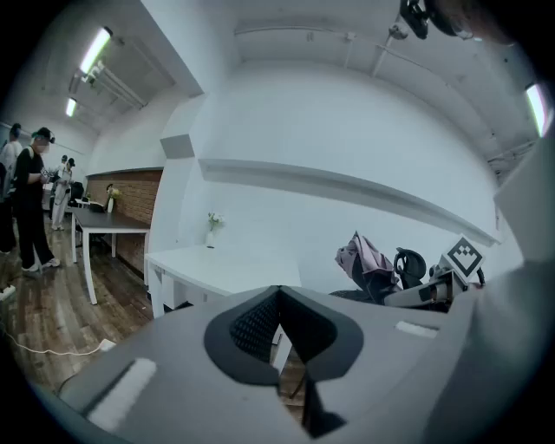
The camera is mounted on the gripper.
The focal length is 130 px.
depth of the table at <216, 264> 66.7 centimetres
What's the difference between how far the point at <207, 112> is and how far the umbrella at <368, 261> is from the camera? 71.9 centimetres
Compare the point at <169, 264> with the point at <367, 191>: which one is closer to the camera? the point at <169, 264>
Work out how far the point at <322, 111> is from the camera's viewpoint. 89.2 centimetres
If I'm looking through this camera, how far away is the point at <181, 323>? 4.6 centimetres
